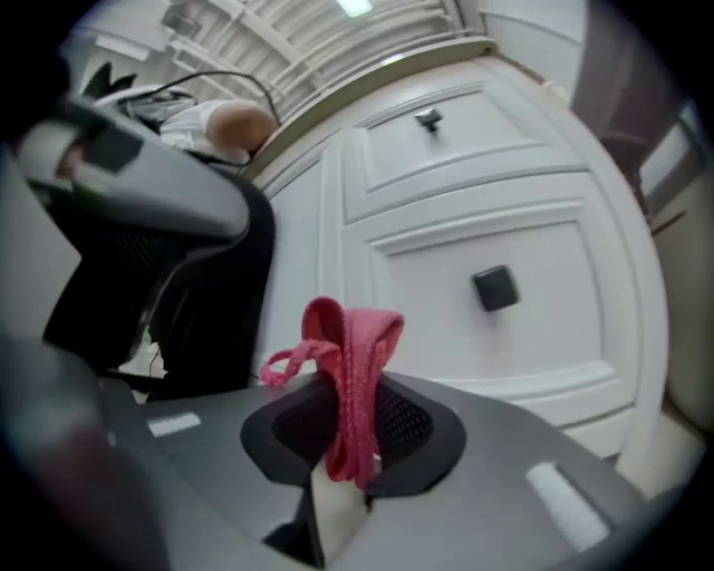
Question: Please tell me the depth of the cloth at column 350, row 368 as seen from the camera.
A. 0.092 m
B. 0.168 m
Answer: A.

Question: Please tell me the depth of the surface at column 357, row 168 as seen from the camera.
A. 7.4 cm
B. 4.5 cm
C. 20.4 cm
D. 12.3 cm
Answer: C.

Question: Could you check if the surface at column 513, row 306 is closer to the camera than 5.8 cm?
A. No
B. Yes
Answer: A.

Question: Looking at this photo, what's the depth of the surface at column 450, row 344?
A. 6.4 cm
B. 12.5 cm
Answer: B.

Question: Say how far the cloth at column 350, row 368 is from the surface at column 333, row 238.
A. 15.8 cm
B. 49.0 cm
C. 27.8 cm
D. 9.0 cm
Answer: A.

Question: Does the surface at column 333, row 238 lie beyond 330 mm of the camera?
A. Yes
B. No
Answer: B.

